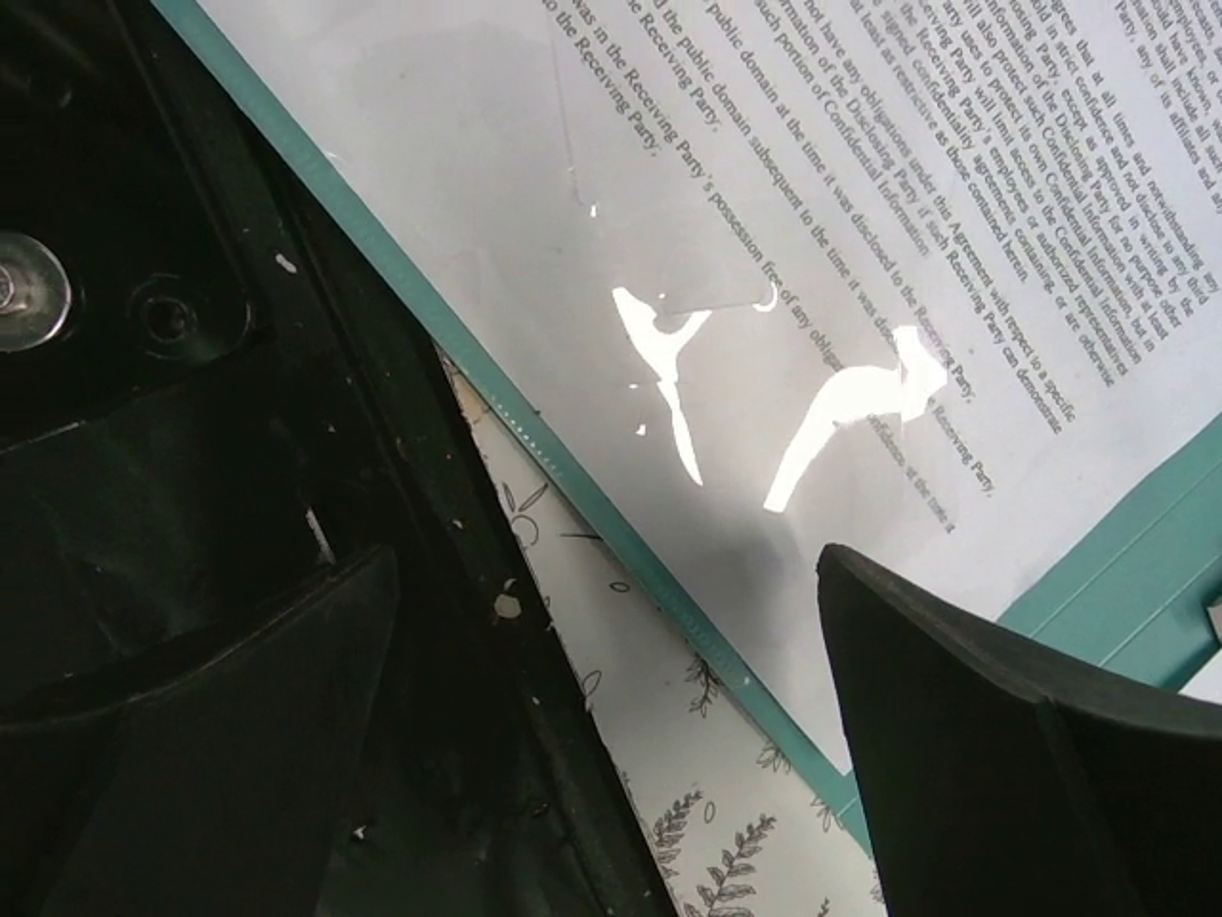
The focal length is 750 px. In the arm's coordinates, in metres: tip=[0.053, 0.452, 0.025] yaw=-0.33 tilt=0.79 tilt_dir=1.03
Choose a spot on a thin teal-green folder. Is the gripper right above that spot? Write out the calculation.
Thin teal-green folder: pixel (1121, 602)
Going straight down, the gripper lands at: (598, 555)
Gap right in the image ≈ 0.133 m
Gap up in the image ≈ -0.018 m
Image right, in the arm's axes = (cos(yaw), sin(yaw)) = (cos(-0.33), sin(-0.33)) = (0.946, -0.324)
Image up, in the arm's axes = (-sin(yaw), cos(yaw)) = (0.324, 0.946)
Move = gap right · image right + gap up · image up = 0.133 · (0.946, -0.324) + (-0.018) · (0.324, 0.946) = (0.120, -0.060) m
New position = tip + move = (0.053, 0.452) + (0.120, -0.060) = (0.173, 0.392) m
Distance to move = √(0.120² + (-0.060)²) = 0.134 m
Lined up (within 0.02 m)? 0.134 ≥ 0.02, so no
